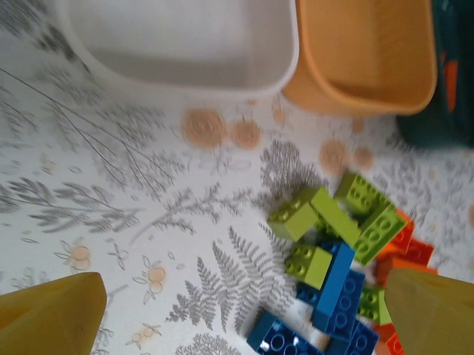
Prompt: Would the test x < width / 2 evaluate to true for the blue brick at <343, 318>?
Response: no

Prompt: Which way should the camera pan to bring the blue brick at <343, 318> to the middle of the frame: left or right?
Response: right

